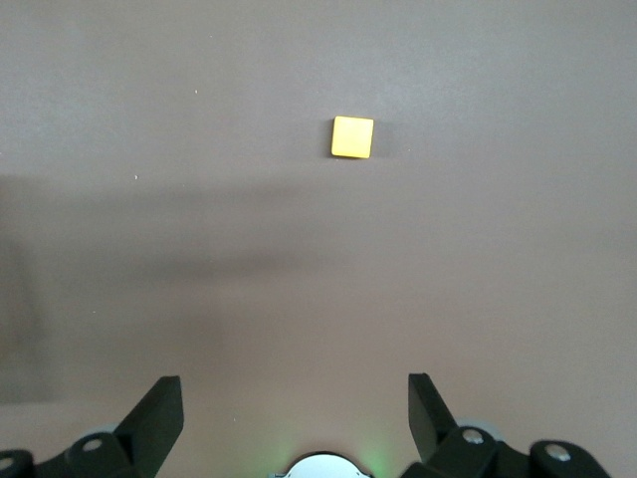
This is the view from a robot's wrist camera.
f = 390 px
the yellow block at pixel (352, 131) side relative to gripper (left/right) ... Right.
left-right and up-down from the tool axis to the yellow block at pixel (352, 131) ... Right 5.7 centimeters, up 16.4 centimeters.
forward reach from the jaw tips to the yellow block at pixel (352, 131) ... 37.5 centimeters.
